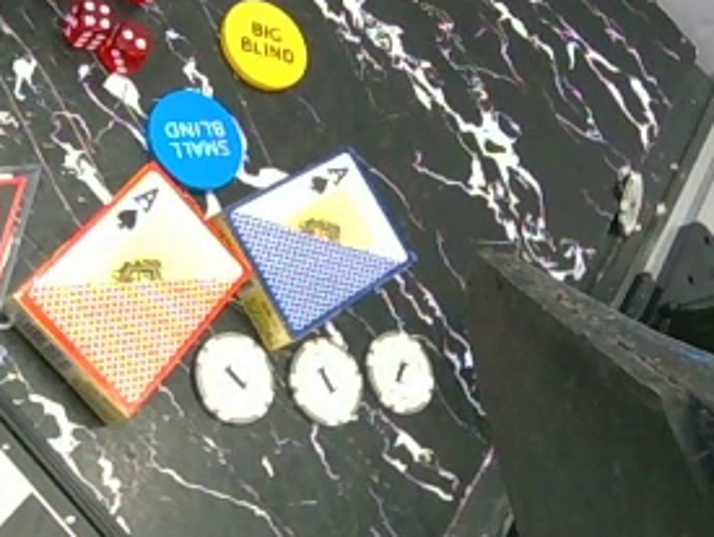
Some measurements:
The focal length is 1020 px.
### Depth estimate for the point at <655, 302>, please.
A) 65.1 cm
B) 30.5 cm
A

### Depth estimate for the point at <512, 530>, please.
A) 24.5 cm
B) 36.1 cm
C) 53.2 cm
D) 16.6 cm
C

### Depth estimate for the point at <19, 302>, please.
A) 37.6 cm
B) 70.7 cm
A

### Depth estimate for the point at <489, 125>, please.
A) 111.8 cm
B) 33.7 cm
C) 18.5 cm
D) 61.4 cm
D

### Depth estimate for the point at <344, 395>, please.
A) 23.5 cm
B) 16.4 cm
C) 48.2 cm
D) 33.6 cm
C

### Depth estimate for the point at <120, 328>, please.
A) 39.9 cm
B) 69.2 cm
A

